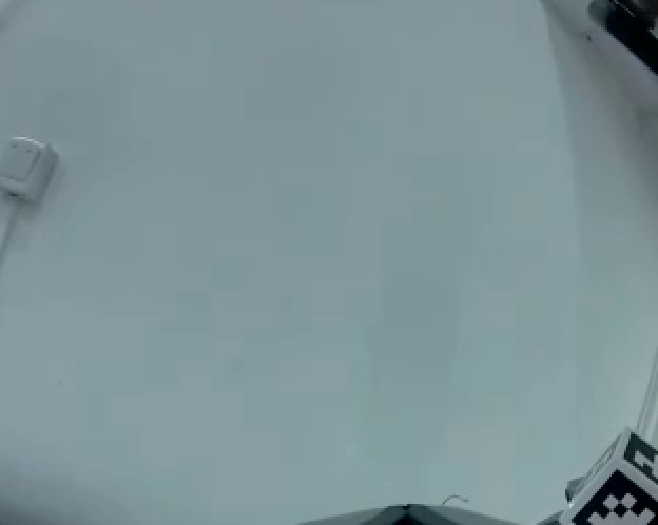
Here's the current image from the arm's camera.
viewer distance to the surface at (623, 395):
30 inches
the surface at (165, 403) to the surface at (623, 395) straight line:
54 inches
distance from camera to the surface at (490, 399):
23 inches
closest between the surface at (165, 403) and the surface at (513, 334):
The surface at (165, 403)
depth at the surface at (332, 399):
20 inches
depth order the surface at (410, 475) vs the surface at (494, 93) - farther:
The surface at (494, 93)
